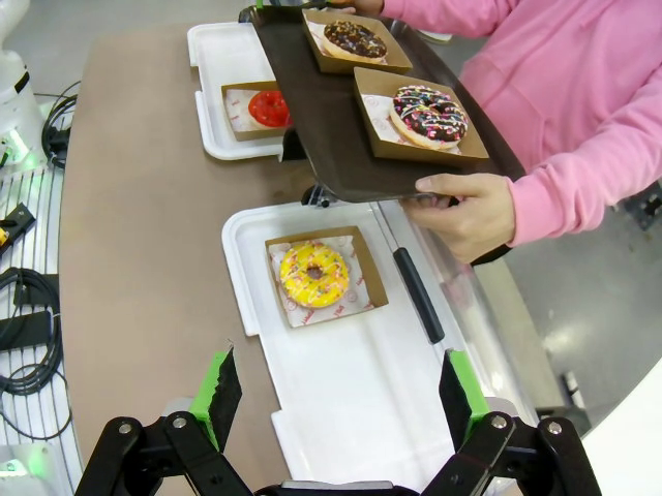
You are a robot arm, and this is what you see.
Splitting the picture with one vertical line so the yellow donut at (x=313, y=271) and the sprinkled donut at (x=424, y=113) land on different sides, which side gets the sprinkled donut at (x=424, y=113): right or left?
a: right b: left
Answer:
a
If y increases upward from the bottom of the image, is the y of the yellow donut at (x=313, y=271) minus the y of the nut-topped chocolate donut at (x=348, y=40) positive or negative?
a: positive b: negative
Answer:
b
